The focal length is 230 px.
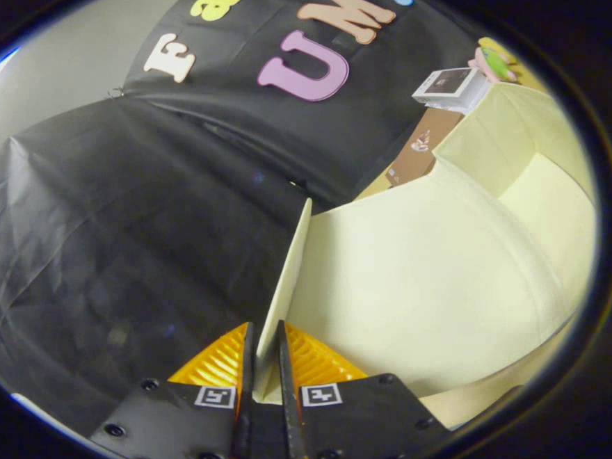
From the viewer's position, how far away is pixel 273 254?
618mm

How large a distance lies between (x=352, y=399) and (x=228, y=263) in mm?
505

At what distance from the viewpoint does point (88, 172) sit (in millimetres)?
391

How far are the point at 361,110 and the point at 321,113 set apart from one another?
15.3 cm

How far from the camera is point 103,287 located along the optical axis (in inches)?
11.86

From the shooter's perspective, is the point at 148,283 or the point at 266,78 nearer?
the point at 148,283

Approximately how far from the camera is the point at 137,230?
1.364 feet

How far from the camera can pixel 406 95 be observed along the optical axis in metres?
0.65

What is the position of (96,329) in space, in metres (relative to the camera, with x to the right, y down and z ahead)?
(-0.375, 0.216, 0.242)

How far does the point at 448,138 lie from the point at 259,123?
74.1cm

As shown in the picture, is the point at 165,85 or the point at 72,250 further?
the point at 165,85

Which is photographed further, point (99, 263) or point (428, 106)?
point (428, 106)

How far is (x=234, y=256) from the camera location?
541mm

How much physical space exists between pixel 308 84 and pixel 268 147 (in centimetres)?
32.9

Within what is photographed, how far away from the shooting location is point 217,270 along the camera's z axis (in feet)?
1.60

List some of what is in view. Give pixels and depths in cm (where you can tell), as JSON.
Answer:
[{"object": "brown cardboard box", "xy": [419, 151], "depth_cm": 48.5}, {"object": "small colourful toy", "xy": [496, 60]}, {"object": "small white box", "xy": [450, 88]}]

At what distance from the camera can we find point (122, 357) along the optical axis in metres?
0.24

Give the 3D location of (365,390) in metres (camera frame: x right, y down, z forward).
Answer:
(0.026, 0.067, 0.062)
